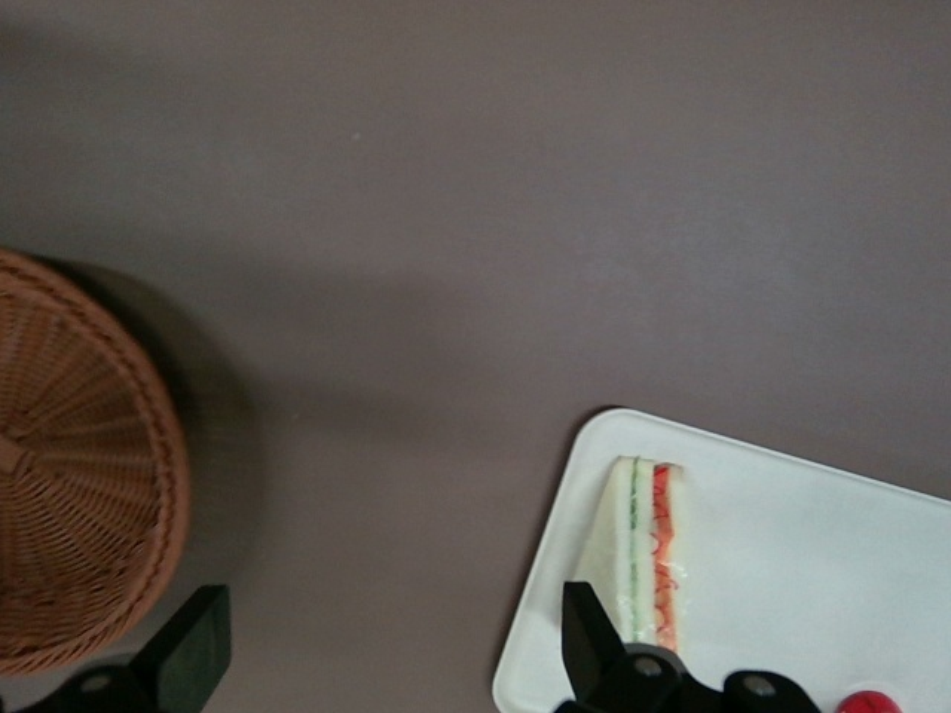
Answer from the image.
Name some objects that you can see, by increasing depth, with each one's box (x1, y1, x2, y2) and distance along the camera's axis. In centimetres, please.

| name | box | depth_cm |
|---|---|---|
| sandwich | [574, 458, 682, 651] | 36.7 |
| brown wicker basket | [0, 250, 189, 674] | 40.2 |
| white tray | [493, 410, 951, 713] | 42.7 |

